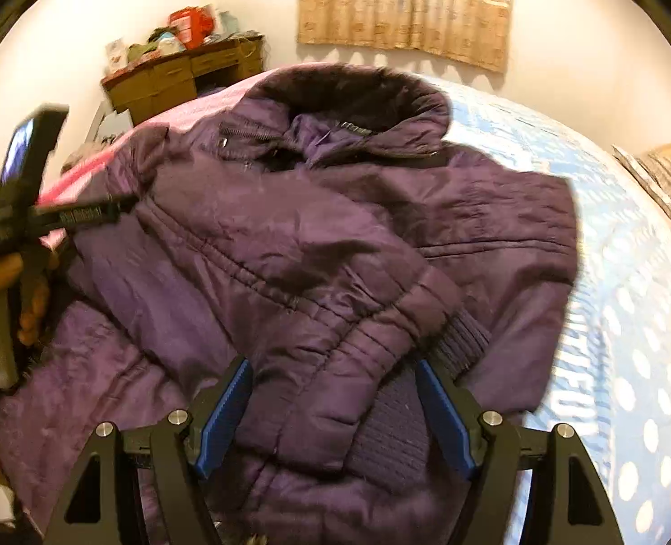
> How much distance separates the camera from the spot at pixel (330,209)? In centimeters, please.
13 cm
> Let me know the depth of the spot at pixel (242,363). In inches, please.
4 in
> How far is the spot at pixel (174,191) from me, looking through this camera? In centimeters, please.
15 cm
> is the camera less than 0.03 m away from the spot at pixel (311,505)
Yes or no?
no
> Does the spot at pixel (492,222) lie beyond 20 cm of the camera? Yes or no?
no
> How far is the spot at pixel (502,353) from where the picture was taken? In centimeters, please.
10 cm
